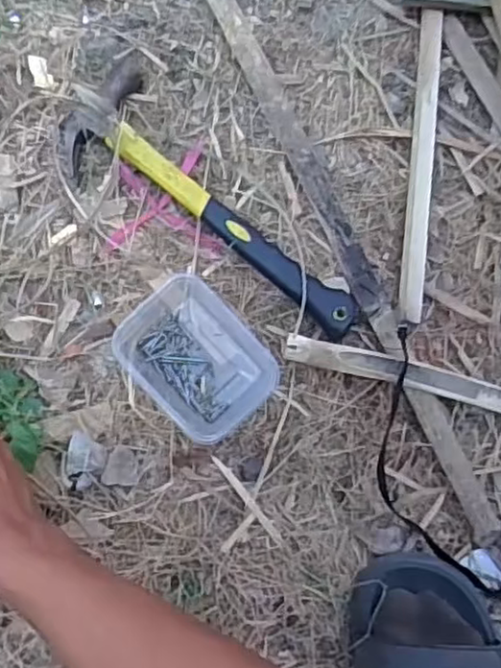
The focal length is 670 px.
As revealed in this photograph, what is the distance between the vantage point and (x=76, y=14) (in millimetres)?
538

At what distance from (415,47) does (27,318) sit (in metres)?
0.385

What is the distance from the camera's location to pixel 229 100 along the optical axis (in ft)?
1.769

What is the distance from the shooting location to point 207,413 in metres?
0.501

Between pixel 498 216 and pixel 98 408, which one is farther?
pixel 498 216

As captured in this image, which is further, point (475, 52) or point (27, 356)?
point (475, 52)

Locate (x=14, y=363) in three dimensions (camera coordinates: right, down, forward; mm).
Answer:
(-174, 22, 490)

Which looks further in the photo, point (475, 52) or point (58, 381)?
point (475, 52)

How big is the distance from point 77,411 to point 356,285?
23.4cm

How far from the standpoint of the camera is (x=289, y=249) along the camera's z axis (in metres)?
0.530

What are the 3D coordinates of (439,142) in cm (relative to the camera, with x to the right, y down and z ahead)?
(15.3, -15.5, 54.8)

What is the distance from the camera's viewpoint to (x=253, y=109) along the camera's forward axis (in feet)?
1.770

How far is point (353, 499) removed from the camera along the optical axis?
1.723 feet

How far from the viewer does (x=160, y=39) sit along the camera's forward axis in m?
0.533

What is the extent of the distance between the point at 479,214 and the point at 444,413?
0.546 feet

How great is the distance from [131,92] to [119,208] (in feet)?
0.305

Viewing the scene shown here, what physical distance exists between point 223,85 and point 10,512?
1.183 ft

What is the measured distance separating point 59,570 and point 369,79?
0.437 m

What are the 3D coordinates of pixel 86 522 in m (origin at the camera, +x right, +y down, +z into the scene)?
(-0.117, 0.135, 0.474)

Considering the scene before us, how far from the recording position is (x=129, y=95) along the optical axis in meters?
0.525

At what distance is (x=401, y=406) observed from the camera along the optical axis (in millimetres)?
533
